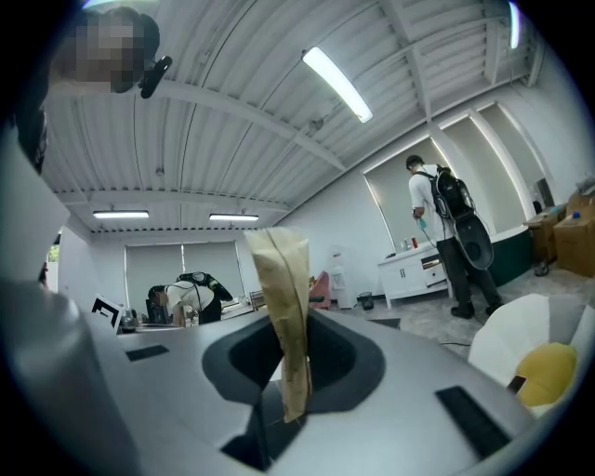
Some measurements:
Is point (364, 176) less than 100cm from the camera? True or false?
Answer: false
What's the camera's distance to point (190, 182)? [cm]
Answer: Point (190, 182) sits about 213.5cm away.
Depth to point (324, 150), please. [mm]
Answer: Somewhere near 2299mm.
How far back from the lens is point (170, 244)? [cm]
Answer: About 344.4cm.
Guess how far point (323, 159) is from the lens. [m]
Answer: Its depth is about 2.627m.
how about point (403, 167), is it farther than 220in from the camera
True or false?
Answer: false
